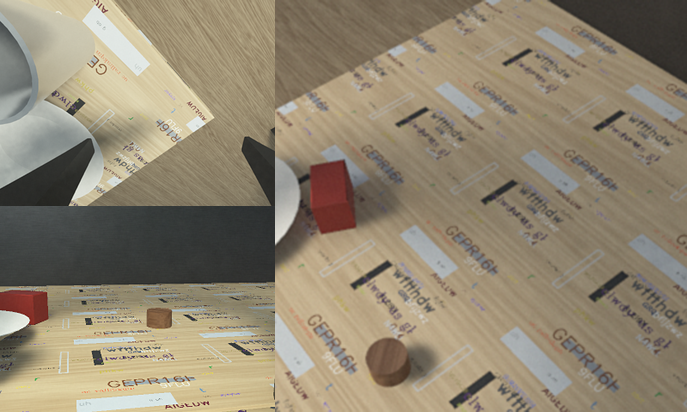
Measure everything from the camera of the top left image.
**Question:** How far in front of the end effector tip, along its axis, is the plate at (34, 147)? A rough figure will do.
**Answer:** 9 cm

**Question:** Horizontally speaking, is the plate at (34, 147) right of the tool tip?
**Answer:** Nope

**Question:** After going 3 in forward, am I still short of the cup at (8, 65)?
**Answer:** Nope

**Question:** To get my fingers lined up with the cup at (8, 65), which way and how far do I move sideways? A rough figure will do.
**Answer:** Left 13 cm

